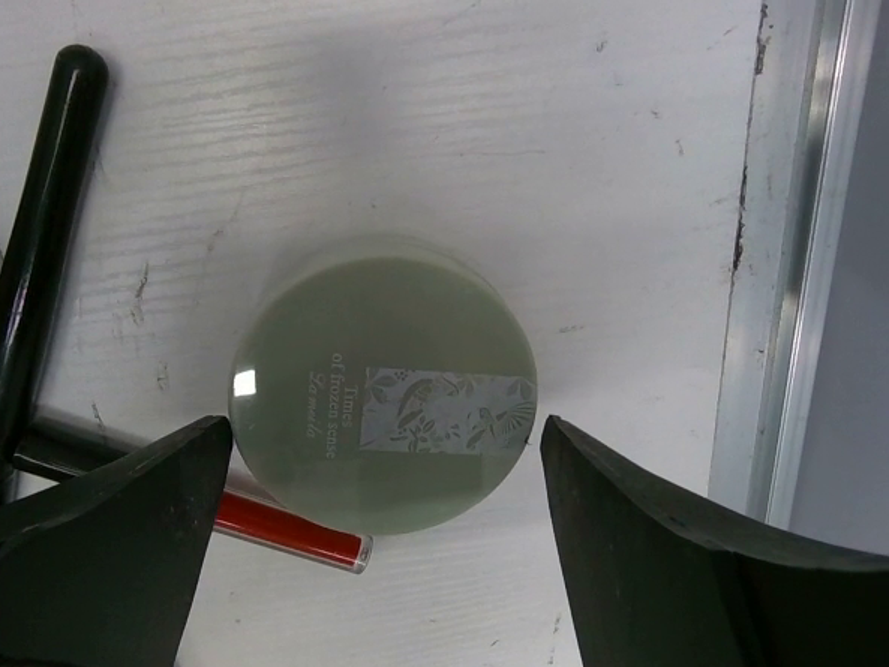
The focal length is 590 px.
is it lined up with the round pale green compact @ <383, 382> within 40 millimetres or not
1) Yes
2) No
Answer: 1
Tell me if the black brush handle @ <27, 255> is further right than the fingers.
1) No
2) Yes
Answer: 1
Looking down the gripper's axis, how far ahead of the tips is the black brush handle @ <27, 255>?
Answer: 2.7 centimetres
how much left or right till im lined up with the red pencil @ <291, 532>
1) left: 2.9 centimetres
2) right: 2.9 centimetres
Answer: 1
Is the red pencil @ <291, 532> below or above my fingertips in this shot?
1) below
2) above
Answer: 1
